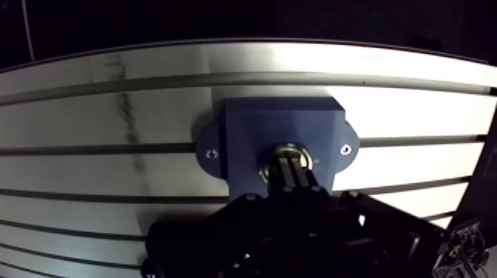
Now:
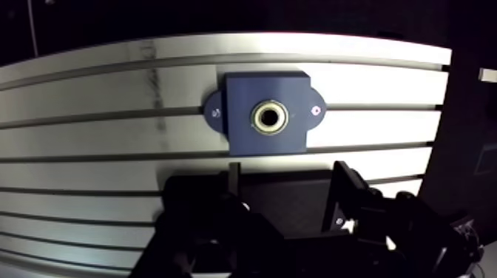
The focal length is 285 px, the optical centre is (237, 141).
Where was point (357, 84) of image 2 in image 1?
[397, 113]
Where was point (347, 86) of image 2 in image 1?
[385, 115]
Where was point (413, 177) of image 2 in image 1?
[443, 216]
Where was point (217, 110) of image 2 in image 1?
[213, 150]
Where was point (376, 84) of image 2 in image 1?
[419, 113]
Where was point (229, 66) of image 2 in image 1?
[230, 90]
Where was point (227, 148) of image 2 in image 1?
[227, 194]
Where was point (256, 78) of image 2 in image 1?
[267, 111]
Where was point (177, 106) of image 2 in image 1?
[158, 141]
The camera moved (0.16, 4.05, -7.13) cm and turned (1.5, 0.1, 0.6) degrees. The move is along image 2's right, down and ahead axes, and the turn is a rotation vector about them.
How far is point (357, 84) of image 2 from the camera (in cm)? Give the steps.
Match in image 1: (397, 113)
Lens distortion: too large to triangulate
Depth by eye ≈ 26.9 cm
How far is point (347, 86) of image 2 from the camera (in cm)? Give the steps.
Match in image 1: (385, 115)
Lens distortion: too large to triangulate
Depth by eye ≈ 26.9 cm
